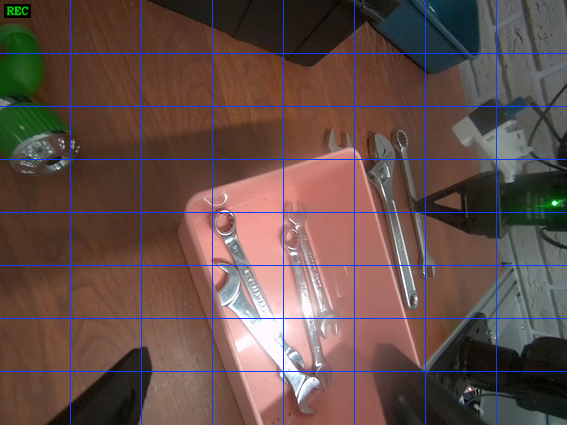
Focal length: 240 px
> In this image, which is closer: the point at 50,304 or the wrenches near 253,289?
The point at 50,304.
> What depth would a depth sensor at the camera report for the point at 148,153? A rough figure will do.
I'd estimate 8 inches.
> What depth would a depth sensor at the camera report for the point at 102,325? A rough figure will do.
Approximately 6 inches.
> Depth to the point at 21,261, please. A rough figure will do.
The point at 21,261 sits about 6 inches away.
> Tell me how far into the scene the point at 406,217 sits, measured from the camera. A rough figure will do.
Somewhere near 16 inches.
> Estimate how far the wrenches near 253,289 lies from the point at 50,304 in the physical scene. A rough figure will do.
My estimate is 6 inches.
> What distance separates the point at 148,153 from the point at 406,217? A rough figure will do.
Roughly 15 inches in a straight line.
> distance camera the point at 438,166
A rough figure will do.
The point at 438,166 sits about 19 inches away.
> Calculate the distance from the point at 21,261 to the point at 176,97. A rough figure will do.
About 6 inches.
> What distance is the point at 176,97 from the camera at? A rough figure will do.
8 inches or so.
